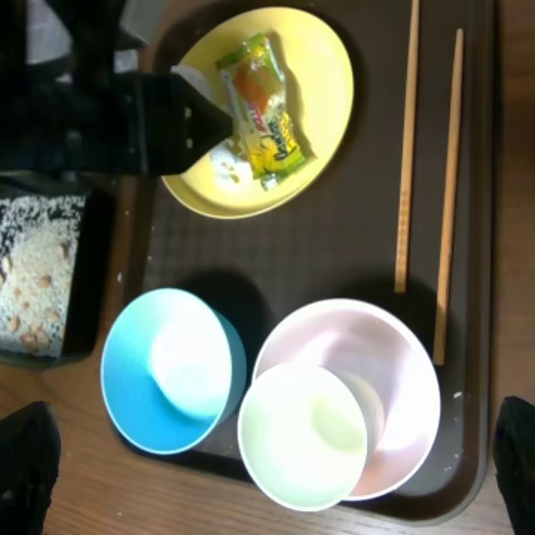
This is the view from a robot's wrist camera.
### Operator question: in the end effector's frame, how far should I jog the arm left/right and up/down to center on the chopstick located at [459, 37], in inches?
It's 5.4 in right and 3.0 in up.

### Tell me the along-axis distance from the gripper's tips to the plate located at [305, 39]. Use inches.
Roughly 14.2 in ahead of the tips.

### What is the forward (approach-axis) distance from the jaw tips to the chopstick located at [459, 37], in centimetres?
30.8 cm more.

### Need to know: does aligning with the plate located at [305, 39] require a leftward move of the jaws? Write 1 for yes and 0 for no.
0

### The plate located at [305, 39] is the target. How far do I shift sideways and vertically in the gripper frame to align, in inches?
It's 1.2 in right and 3.0 in up.

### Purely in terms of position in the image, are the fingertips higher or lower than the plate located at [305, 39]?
In the image, the fingertips appear lower than the plate located at [305, 39].

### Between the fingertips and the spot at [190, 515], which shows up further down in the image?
The spot at [190, 515] is further down in the image.

